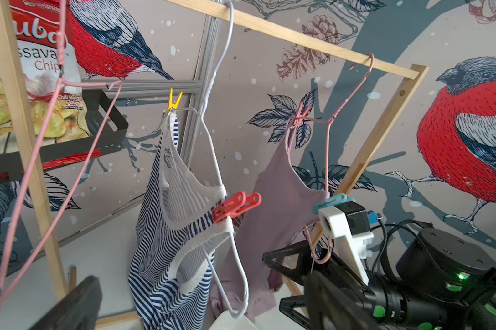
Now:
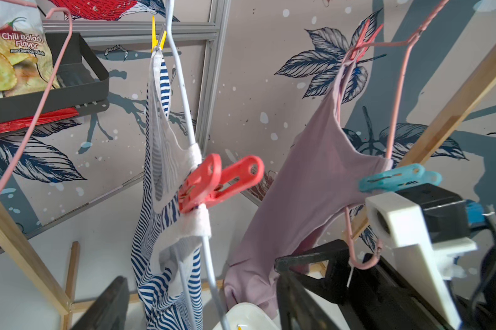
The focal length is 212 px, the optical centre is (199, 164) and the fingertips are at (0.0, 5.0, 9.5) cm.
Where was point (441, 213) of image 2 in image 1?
[355, 217]
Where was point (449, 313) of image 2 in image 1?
[363, 276]
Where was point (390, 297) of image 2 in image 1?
[334, 271]
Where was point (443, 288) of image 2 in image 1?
[360, 263]
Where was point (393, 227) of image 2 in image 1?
[332, 225]
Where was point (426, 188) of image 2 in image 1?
[348, 203]
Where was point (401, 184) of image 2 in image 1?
[335, 204]
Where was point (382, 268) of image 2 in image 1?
[331, 257]
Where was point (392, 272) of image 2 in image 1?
[336, 258]
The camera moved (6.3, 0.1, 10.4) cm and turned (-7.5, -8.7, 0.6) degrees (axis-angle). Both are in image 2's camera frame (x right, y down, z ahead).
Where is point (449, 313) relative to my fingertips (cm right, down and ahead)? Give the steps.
Match in image 1: (363, 276)
Lens distortion: small
Without the rotation = (363, 276) rotated by (7.5, 8.7, -0.6) degrees = (410, 253)
Shift in y = 253 - 313 = -60 px
Pixels from centre = 253 - 164 = 89 px
Depth = (focal length * move down - pixels from centre * move ahead) / shift = (212 * 0.1 - 89 * 10.4) / (-60) = (21.2 - 925.6) / (-60) = -904.4 / (-60) = 15.1 cm
Right of the camera ~ 17.9 cm
Down from the camera ~ 10.0 cm
From the fingertips = (right, down, depth) - fingertips = (17.9, 10.0, 15.1) - (0.0, 5.0, 9.5) = (17.9, 5.0, 5.6) cm
Is that point where the fingertips would close? no
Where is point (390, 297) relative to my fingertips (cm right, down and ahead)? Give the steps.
Match in image 1: (334, 271)
Lens distortion: small
Without the rotation = (334, 271) rotated by (7.5, 8.7, -0.6) degrees = (375, 247)
Shift in y = 247 - 297 = -50 px
Pixels from centre = 247 - 164 = 83 px
Depth = (focal length * move down - pixels from centre * move ahead) / shift = (212 * 0.1 - 83 * 10.4) / (-50) = (21.2 - 863.2) / (-50) = -842 / (-50) = 16.8 cm
Right of the camera ~ 15.3 cm
Down from the camera ~ 10.0 cm
From the fingertips = (right, down, depth) - fingertips = (15.3, 10.0, 16.8) - (0.0, 5.0, 9.5) = (15.3, 5.0, 7.3) cm
Is that point where the fingertips would close? no
